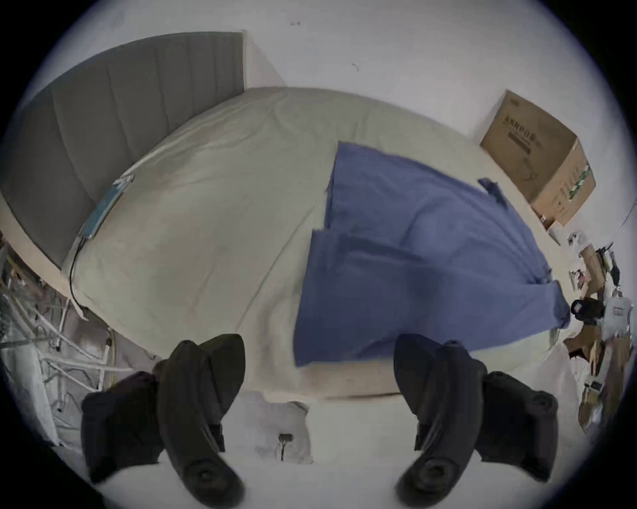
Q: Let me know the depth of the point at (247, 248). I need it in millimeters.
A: 196 millimeters
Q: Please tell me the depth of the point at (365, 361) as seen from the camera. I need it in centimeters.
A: 15.3 centimeters
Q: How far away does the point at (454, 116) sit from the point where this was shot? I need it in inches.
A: 28.7 inches
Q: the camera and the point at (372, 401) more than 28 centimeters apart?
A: no
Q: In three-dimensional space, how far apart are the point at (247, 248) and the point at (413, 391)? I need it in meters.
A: 0.192 meters
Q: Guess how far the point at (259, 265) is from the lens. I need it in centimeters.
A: 18.7 centimeters
